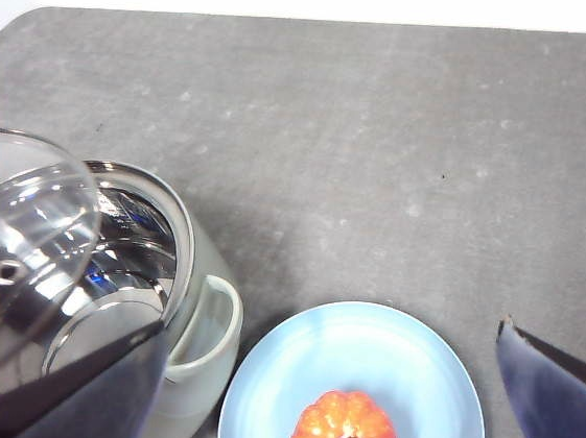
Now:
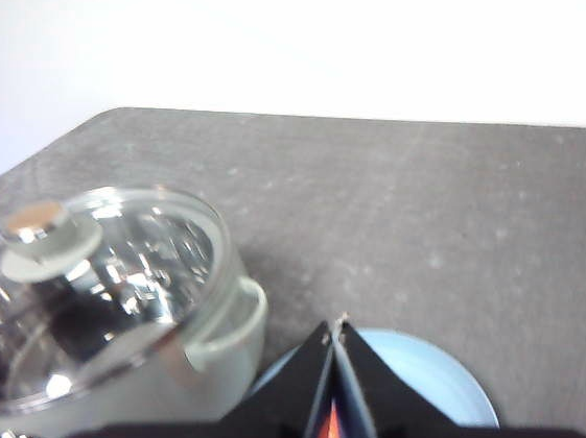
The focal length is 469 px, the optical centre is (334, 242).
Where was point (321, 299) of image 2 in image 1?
[296, 259]
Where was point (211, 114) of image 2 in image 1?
[150, 14]
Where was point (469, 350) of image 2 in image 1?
[448, 312]
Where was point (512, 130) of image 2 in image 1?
[495, 37]
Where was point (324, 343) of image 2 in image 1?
on the gripper
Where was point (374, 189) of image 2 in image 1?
[345, 118]
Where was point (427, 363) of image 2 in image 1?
[408, 332]
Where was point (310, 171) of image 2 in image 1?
[273, 95]
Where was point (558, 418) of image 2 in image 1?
hidden
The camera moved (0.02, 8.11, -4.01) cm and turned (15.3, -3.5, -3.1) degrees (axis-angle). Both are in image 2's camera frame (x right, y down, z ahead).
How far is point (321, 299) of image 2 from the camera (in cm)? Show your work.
Same point in image 1: (296, 259)
Lens distortion: small
With the camera's turn undone = (296, 259) rotated by (-15.3, 3.5, 3.1) degrees = (319, 387)
Shift in y = 387 − 299 = 88 px
Pixels from centre = 387 − 242 = 145 px
Depth = (focal length × move down − pixels from centre × move ahead) / shift = (469 × 8.11 − 145 × (-4.01)) / 88 = (3803.59 − (-581.45)) / 88 = 4385.04 / 88 = 49.8 cm
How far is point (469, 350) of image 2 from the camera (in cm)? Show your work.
Same point in image 1: (448, 312)
Lens distortion: small
With the camera's turn undone = (448, 312) rotated by (-15.3, 3.5, 3.1) degrees = (482, 459)
Shift in y = 459 − 350 = 109 px
Pixels from centre = 459 − 242 = 217 px
Depth = (focal length × move down − pixels from centre × move ahead) / shift = (469 × 8.11 − 217 × (-4.01)) / 109 = (3803.59 − (-870.17)) / 109 = 4673.76 / 109 = 42.9 cm
